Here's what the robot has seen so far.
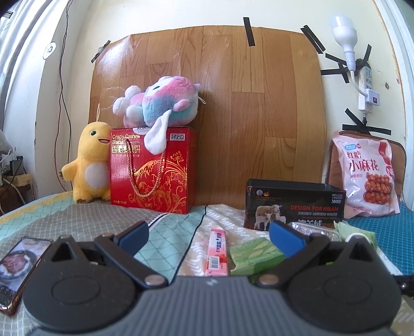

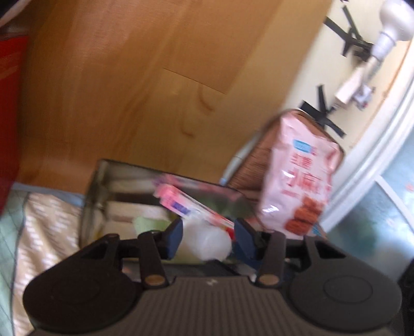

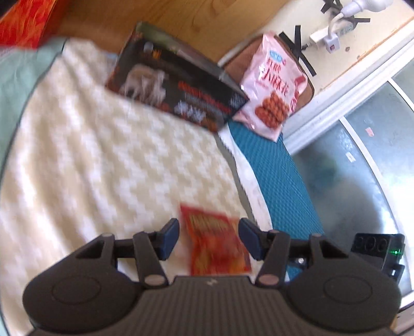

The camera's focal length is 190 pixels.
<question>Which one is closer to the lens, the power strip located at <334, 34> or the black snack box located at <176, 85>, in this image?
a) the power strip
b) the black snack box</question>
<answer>b</answer>
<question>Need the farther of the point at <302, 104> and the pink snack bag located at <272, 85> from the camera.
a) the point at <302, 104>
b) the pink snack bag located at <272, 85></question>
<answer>a</answer>
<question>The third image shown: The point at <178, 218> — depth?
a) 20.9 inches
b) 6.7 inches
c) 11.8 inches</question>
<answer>b</answer>
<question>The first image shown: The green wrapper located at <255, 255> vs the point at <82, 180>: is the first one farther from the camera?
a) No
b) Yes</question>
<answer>a</answer>
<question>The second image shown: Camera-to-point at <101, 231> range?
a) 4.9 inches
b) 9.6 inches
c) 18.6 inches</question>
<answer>a</answer>
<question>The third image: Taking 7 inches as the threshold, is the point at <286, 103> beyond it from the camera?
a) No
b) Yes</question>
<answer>b</answer>
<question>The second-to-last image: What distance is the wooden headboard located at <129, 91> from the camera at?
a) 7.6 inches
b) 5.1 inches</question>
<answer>a</answer>
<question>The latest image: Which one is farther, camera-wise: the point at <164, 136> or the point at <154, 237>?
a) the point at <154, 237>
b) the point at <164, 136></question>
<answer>b</answer>
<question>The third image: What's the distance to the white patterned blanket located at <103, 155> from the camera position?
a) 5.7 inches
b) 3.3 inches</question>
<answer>a</answer>
